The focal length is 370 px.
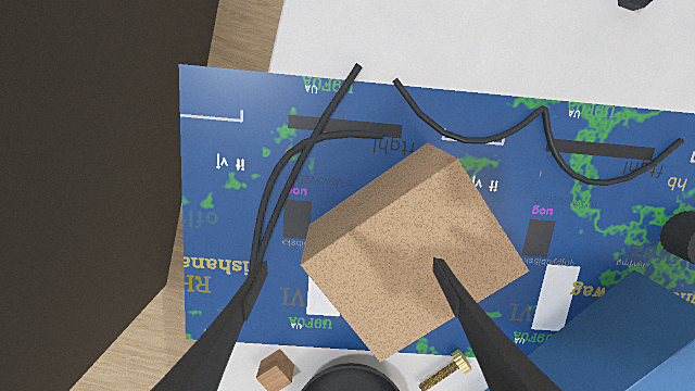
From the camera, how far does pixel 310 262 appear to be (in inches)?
11.06

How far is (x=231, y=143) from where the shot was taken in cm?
35.0

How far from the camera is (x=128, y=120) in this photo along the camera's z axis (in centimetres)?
79.5

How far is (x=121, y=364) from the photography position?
56.11 inches

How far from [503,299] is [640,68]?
256 millimetres

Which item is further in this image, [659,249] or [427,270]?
[659,249]

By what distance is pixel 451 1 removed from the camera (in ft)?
1.059

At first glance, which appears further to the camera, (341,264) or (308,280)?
(308,280)

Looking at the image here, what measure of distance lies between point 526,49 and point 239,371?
441 mm

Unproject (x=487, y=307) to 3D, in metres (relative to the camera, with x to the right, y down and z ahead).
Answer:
(0.151, 0.121, 0.401)

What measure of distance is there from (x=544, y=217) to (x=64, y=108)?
2.329 ft

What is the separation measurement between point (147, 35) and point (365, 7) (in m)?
0.651

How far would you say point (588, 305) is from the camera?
0.403 meters

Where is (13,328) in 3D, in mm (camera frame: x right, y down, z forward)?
(-557, 222, 619)

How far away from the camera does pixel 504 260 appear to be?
0.284 metres

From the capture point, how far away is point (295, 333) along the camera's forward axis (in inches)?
15.92
